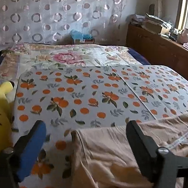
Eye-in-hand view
[request] At what distance from the camera does the pale peach garment at (107, 176) appear? Measure in centimetres. Leave out the unit.
[reply] 17
[request] I need to know: is the spot at (87, 159) nearer the camera than the spot at (53, 50) is? Yes or no?
[reply] Yes
[request] Depth-wise, the spot at (141, 180) or the floral quilt at (66, 58): which comes first?
[reply] spot at (141, 180)
[request] What depth does the camera see the spot at (146, 7) at? Measure in centimetres. Leave out the unit.
[reply] 202
[request] For the spot at (85, 17) and the spot at (38, 2), how much farther from the camera is the first? Measure in centimetres. Leave out the unit.
[reply] 38
[request] how far away is the spot at (150, 47) from the camera in this shot
Measure in centimetres. Leave out the unit.
[reply] 181
[request] distance from the floral quilt at (66, 58) to the spot at (87, 159)? Measure in centimetres. Leave out the unit.
[reply] 106
